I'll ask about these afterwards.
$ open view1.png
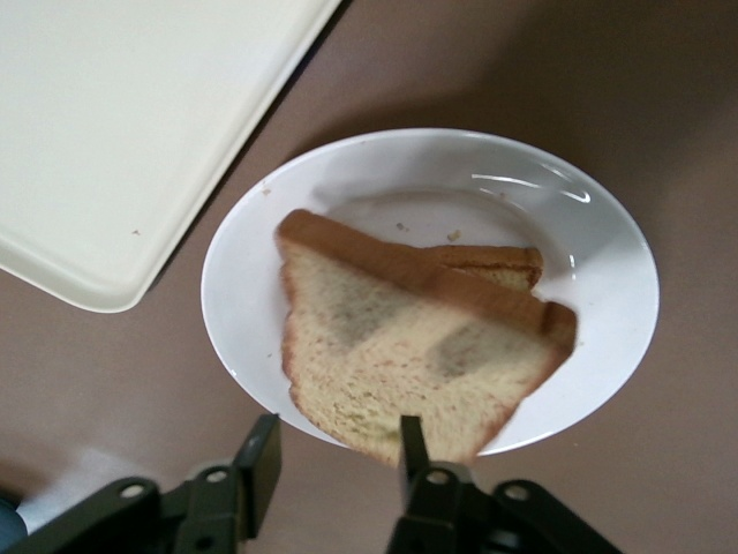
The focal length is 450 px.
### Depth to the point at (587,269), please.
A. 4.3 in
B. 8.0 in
B

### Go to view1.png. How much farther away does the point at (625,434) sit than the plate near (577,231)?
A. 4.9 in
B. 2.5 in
A

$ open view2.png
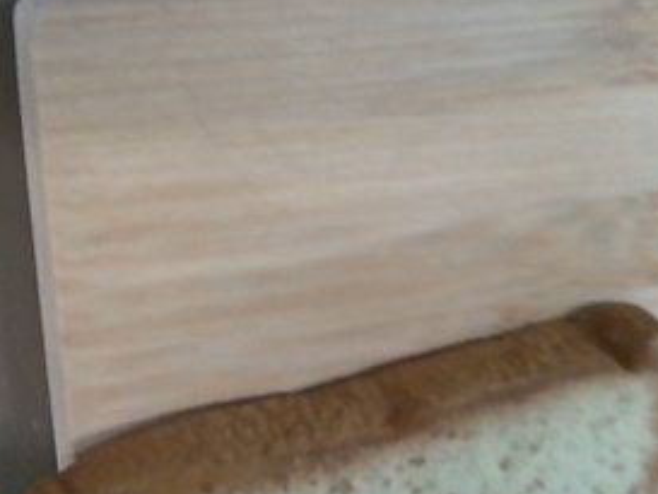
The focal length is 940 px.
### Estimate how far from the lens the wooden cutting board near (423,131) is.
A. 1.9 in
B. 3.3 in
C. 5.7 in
C

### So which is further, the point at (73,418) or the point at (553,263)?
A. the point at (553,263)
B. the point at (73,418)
A

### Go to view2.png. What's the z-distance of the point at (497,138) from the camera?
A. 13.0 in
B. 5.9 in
B

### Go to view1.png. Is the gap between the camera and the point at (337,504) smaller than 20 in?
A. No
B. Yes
B

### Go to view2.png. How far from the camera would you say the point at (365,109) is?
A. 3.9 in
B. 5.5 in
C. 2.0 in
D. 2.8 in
B

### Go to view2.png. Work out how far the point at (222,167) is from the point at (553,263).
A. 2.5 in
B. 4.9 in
A

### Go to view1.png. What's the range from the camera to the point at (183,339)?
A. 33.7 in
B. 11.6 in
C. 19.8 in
B

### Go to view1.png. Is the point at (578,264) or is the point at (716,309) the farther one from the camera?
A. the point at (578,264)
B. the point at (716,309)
B

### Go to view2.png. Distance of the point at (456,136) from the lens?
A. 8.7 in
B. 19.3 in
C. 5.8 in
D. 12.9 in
C

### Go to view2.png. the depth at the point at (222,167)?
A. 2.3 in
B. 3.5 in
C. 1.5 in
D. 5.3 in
D

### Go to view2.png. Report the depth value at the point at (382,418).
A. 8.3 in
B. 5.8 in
B

